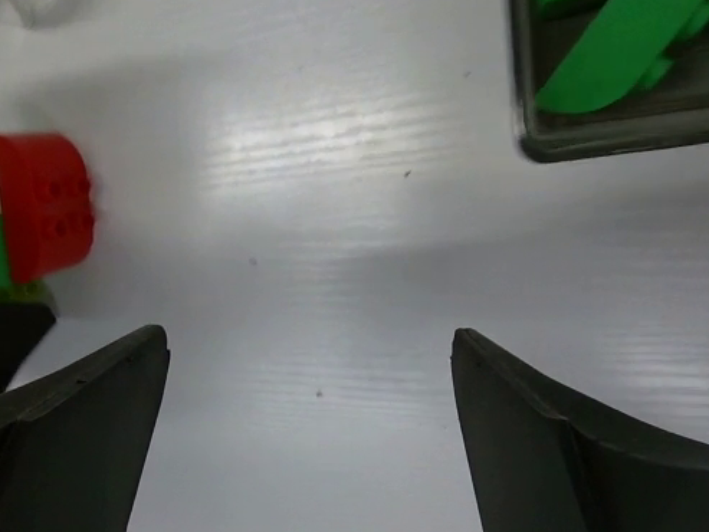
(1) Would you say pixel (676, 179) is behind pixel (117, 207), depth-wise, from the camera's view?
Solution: no
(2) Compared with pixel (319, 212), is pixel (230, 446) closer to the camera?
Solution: no
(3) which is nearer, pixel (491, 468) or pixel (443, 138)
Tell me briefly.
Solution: Pixel (491, 468), I think.
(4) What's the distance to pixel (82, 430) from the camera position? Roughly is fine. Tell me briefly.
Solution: Roughly 10 cm.
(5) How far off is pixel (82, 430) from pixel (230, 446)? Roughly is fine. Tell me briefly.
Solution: Around 17 cm.
